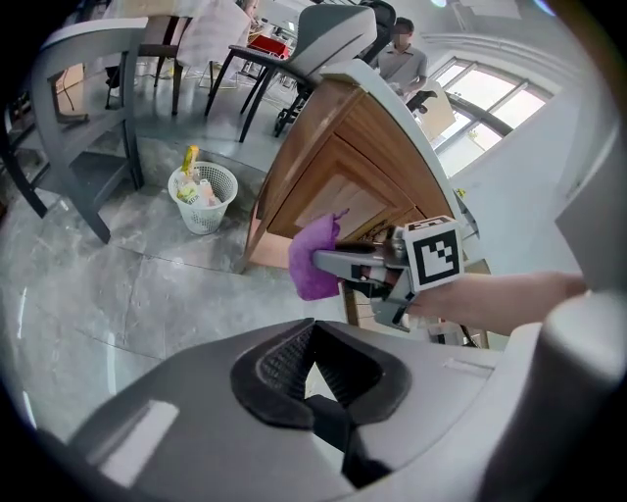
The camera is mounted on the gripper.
[request] Work out how much farther the surface at 209,149 lies from the camera than the surface at 324,154 does. [cm]
[reply] About 31.0 centimetres further away.
[request] Estimate the camera's range to the surface at 389,262. [cm]
[reply] Roughly 16.0 centimetres from the viewpoint.
[request] Let me know the depth of the surface at 303,150. [cm]
[reply] I'd say 24.0 centimetres.
[request] 27 centimetres: is the surface at 419,280 farther than that from the camera?
[reply] no
